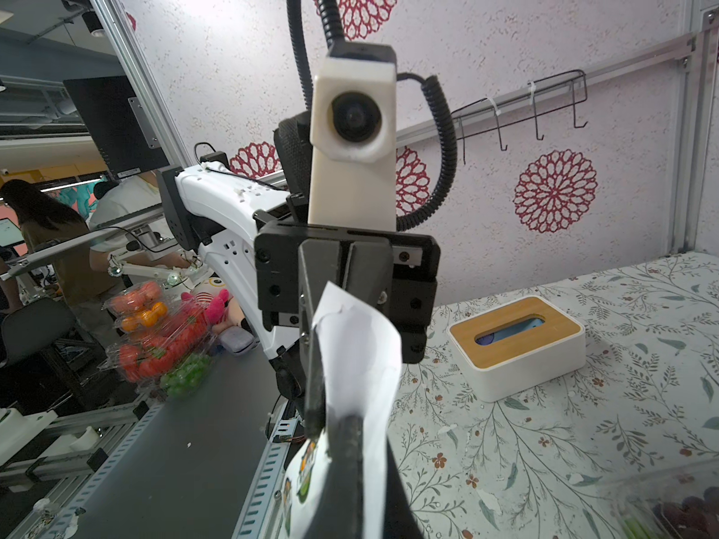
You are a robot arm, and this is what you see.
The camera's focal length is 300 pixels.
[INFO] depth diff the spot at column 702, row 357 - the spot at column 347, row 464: 0.348m
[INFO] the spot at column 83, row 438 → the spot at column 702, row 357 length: 1.138m
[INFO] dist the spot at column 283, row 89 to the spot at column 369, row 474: 0.711m
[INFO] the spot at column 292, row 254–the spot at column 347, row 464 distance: 0.108m
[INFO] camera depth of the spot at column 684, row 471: 0.317m
